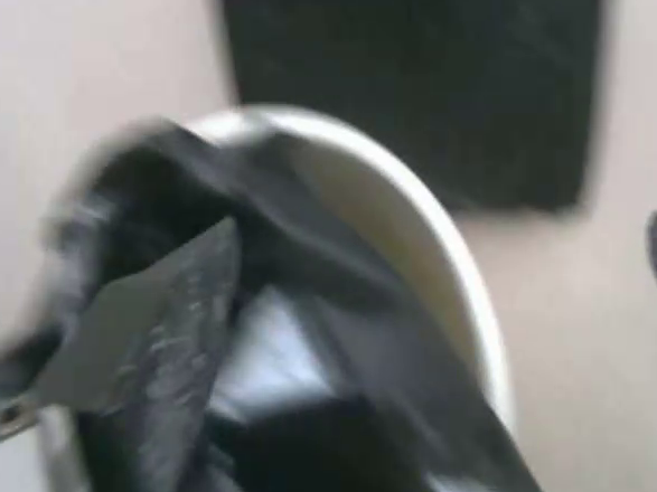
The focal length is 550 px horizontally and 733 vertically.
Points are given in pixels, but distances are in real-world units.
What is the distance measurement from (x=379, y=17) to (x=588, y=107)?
0.163 metres

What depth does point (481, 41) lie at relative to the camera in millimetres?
385

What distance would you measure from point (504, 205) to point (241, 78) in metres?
0.232

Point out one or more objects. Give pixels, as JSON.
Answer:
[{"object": "bag", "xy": [326, 387]}]

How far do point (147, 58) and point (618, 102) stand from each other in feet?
1.305

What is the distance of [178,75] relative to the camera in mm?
505

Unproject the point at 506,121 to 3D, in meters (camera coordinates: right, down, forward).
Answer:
(0.137, -0.072, 0.406)

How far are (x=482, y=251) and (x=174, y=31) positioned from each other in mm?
304

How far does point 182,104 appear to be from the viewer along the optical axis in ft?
1.699

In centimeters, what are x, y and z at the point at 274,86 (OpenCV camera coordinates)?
(-4.3, -9.8, 45.1)

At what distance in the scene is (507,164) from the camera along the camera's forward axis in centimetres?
42.2

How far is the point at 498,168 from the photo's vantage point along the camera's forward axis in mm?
425

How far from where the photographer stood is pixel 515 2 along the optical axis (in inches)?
14.46

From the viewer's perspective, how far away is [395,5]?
1.280 ft

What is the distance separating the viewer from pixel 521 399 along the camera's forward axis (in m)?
0.529
